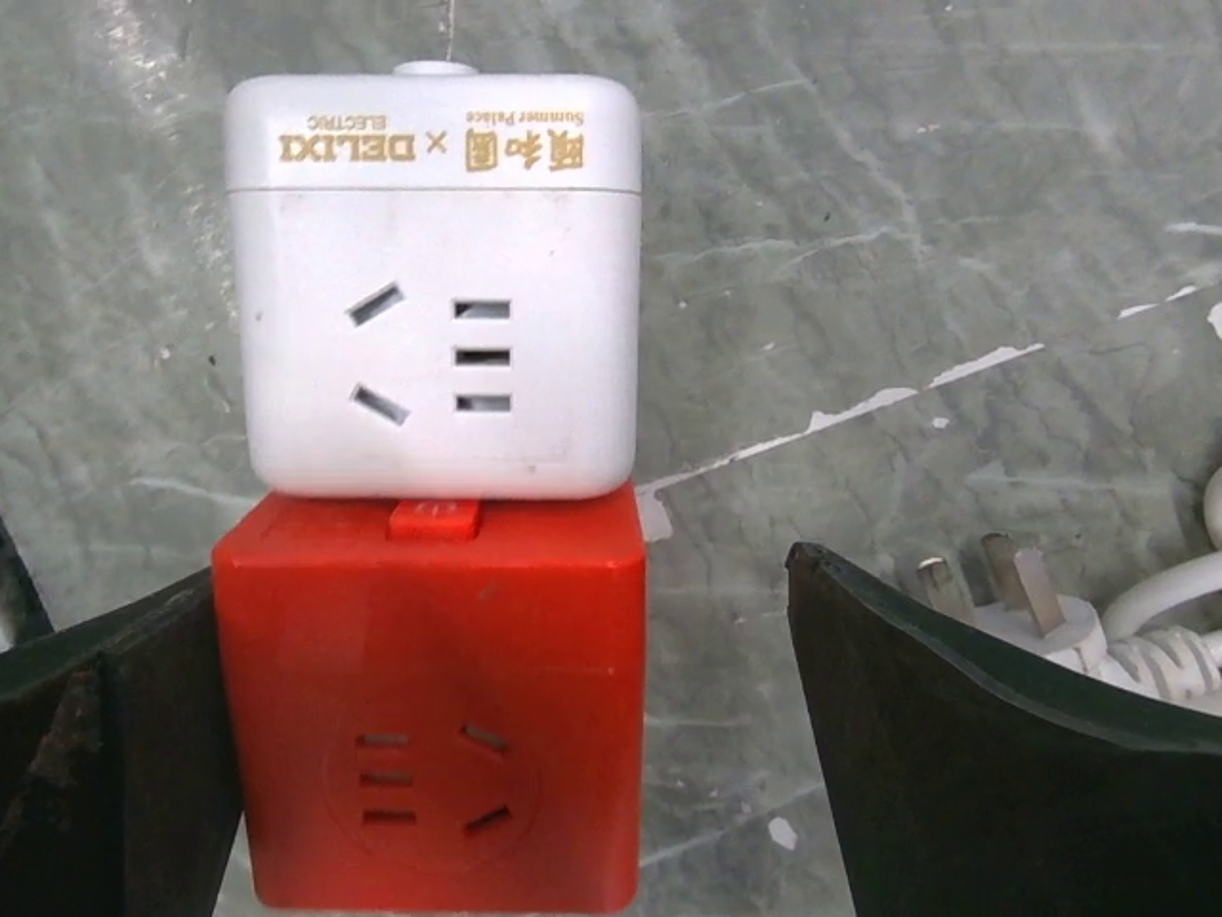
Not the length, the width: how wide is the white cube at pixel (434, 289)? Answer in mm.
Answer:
Looks like 54 mm.
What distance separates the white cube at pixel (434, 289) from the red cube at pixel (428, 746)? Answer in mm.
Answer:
My estimate is 61 mm.
